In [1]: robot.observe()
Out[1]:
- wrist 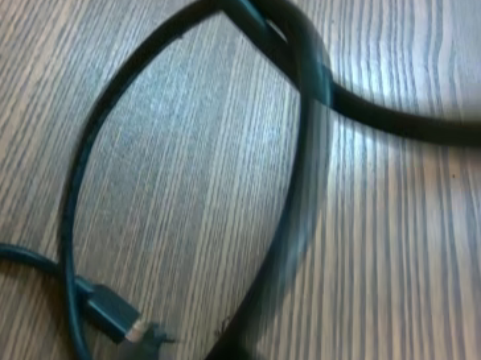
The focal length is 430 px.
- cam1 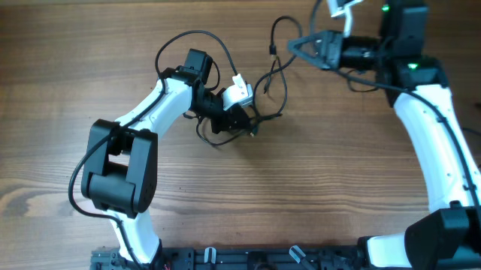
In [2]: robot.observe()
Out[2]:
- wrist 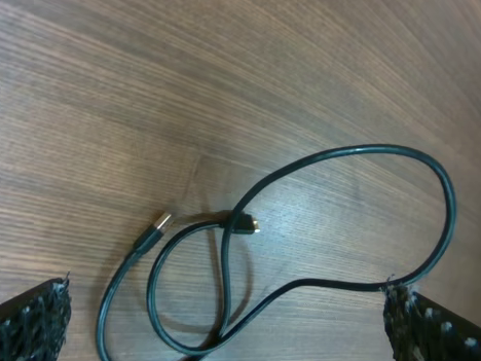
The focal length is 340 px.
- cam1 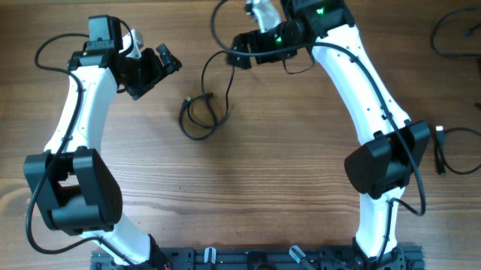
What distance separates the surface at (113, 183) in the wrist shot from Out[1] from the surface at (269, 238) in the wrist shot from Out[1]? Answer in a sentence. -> The distance of the surface at (113, 183) in the wrist shot from Out[1] from the surface at (269, 238) in the wrist shot from Out[1] is about 7.8cm.
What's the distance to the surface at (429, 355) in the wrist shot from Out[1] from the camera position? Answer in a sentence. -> Seen from the camera, the surface at (429, 355) in the wrist shot from Out[1] lies at a depth of 22.9cm.
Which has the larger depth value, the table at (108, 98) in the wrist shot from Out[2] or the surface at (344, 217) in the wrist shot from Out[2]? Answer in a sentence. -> Given the table at (108, 98) in the wrist shot from Out[2] and the surface at (344, 217) in the wrist shot from Out[2], the farther one from the lens is the surface at (344, 217) in the wrist shot from Out[2].
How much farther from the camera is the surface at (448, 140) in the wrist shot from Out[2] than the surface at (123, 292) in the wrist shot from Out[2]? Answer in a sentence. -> Relative to the camera, the surface at (448, 140) in the wrist shot from Out[2] is deeper than the surface at (123, 292) in the wrist shot from Out[2] by 19.1cm.
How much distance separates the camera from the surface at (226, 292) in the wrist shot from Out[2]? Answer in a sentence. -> The scene depth at the surface at (226, 292) in the wrist shot from Out[2] is 26.4cm.
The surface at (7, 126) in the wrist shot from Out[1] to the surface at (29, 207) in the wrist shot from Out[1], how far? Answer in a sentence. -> Measured in 3D, the distance from the surface at (7, 126) in the wrist shot from Out[1] to the surface at (29, 207) in the wrist shot from Out[1] is 3.7cm.
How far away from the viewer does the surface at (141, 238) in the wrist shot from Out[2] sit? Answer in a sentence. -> Measured from the camera, the surface at (141, 238) in the wrist shot from Out[2] is 21.8cm away.
